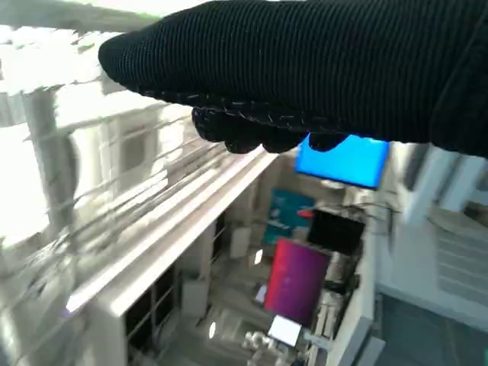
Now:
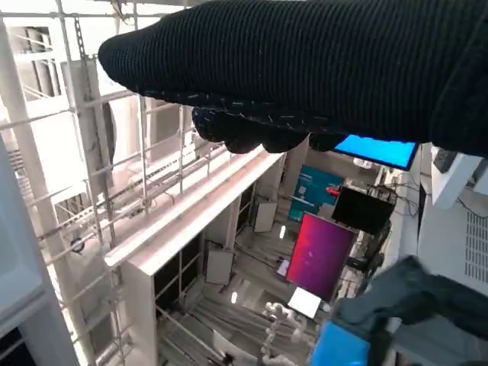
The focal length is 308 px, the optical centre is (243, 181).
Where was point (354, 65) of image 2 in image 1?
on the gripper
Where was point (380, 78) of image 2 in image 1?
on the gripper
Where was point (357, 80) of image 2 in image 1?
on the gripper
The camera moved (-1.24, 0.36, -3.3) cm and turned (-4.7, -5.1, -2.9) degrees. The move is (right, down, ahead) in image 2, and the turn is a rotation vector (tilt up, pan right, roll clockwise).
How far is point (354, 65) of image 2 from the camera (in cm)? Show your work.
Match in image 1: it moves with the camera, so can't triangulate
Estimated depth ≈ 5.7 cm
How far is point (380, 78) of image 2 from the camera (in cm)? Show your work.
Match in image 1: it moves with the camera, so can't triangulate
Estimated depth ≈ 5.6 cm
